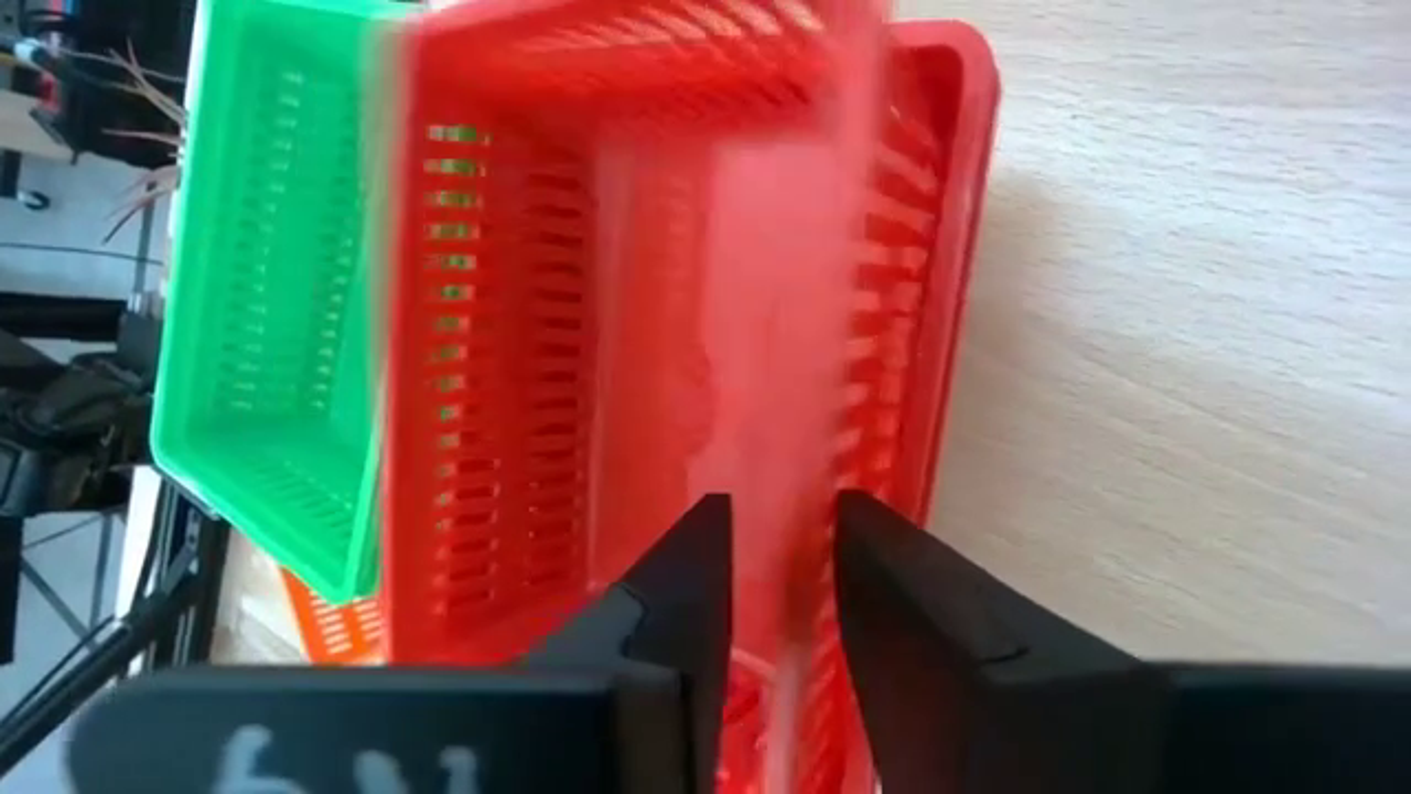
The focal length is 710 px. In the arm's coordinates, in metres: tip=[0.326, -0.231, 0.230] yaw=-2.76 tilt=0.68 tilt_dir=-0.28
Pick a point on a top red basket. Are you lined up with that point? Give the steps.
Top red basket: pixel (618, 331)
Spot straight below the gripper: (1013, 463)
Gap right in the image ~ -0.091 m
Gap up in the image ~ 0.044 m
Image right, in the arm's axes = (cos(yaw), sin(yaw)) = (cos(-2.76), sin(-2.76)) = (-0.928, -0.372)
Image up, in the arm's axes = (-sin(yaw), cos(yaw)) = (0.372, -0.928)
Move = gap right * image right + gap up * image up = -0.091 * (-0.928, -0.372) + 0.044 * (0.372, -0.928) = (0.101, -0.007) m
Target = tip + move = (0.326, -0.231) + (0.101, -0.007) = (0.427, -0.238) m
Length of the move = sqrt(0.101**2 + (-0.007)**2) = 0.101 m
Lined up (within 0.02 m)? 0.101 >= 0.02, so no
